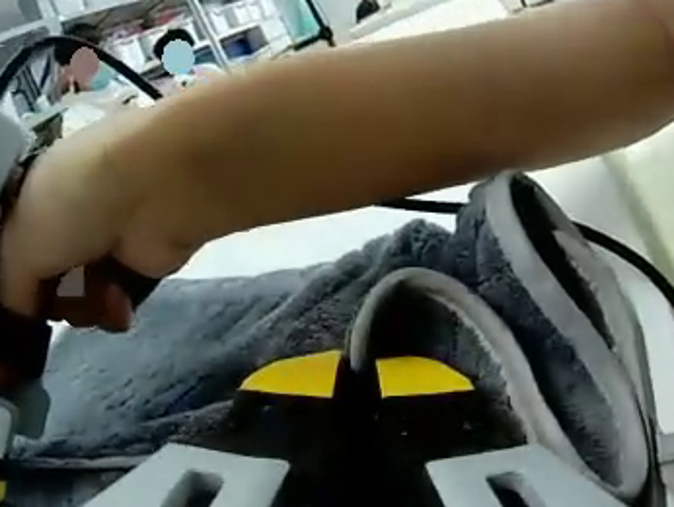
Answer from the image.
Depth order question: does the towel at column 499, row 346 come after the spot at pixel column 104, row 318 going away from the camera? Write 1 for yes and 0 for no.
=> 0
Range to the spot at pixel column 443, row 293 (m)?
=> 0.115 metres
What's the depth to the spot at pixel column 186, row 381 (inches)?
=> 7.0 inches
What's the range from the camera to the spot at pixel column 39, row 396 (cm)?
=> 12.7 centimetres
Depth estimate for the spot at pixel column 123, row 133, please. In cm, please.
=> 9.8 centimetres
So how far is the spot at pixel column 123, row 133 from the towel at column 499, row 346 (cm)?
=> 11.4 centimetres
